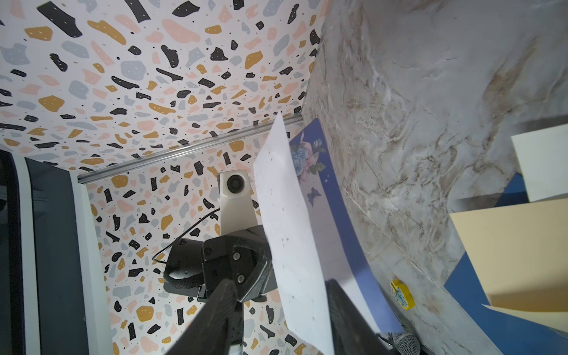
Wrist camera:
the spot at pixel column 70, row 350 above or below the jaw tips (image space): Below
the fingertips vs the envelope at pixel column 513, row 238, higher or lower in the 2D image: Lower
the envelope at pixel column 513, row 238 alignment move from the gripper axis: Right by 0.239 meters, down by 0.057 meters
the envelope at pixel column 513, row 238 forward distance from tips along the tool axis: 0.096 meters
